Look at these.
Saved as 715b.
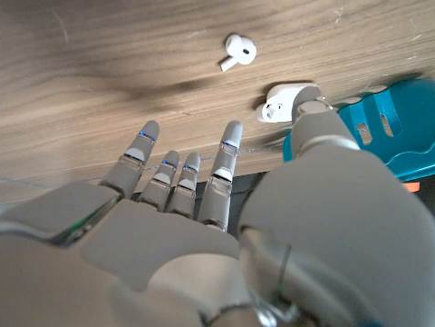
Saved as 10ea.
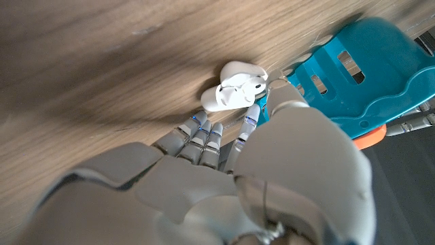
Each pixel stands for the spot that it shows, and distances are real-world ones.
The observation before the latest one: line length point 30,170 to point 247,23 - 40.3cm.
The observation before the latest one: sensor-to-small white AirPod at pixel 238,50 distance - 16.0cm.
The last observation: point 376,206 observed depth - 54.2cm.
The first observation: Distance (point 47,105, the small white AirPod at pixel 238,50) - 18.3cm.
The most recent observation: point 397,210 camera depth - 52.8cm.
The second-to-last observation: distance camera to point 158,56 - 15.7cm.
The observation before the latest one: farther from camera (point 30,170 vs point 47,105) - Point 30,170.
